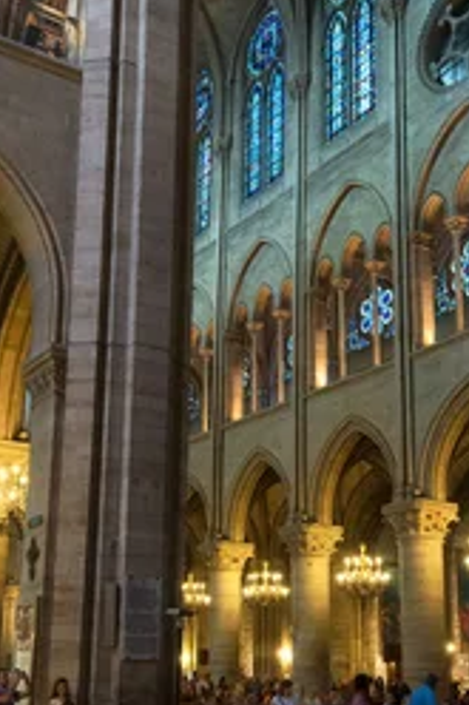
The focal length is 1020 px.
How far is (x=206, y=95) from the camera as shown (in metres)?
30.0

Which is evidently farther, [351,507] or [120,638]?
[351,507]

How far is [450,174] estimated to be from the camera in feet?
67.6

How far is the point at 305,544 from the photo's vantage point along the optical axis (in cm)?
2187

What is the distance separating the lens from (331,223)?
77.9ft

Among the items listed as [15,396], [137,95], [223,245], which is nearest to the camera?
[137,95]

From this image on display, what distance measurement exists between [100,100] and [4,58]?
1.24 m

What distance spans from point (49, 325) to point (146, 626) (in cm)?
373

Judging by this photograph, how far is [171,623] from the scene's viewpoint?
36.3 ft

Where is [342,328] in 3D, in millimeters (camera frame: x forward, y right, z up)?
(23021, 2466, 530)

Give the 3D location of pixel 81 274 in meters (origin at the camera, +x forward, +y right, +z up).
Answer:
(11.92, -1.74, 0.88)

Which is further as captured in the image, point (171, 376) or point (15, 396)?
point (15, 396)

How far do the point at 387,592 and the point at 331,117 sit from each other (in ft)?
40.3

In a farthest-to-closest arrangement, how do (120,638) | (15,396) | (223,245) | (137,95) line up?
(223,245)
(15,396)
(137,95)
(120,638)

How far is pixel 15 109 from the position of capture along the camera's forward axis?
12.6m

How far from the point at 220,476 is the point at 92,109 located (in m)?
14.0

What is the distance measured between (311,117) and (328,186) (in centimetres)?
234

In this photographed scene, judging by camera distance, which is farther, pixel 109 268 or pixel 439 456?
pixel 439 456

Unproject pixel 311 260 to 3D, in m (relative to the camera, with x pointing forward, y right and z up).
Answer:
(23.89, 1.82, 2.14)

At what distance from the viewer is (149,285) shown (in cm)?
1188

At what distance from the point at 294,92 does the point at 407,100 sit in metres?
4.43

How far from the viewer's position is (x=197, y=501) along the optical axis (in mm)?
27763

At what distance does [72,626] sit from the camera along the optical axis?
1073 cm
